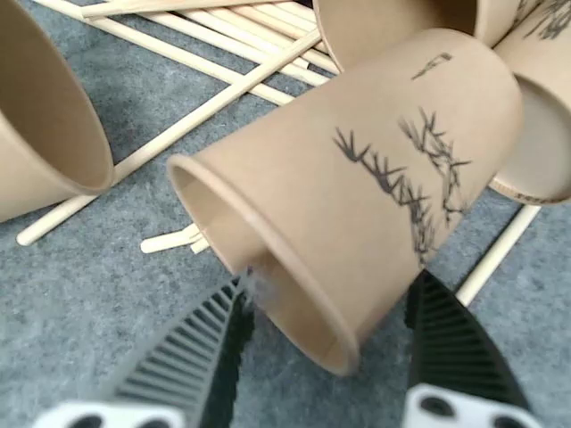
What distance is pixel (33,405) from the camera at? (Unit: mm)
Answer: 142 millimetres
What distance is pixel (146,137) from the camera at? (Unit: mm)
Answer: 171 millimetres
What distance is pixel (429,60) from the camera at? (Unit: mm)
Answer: 113 millimetres
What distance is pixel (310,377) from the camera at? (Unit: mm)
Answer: 149 millimetres
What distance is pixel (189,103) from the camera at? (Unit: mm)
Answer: 176 millimetres
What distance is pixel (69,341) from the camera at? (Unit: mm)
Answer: 149 millimetres
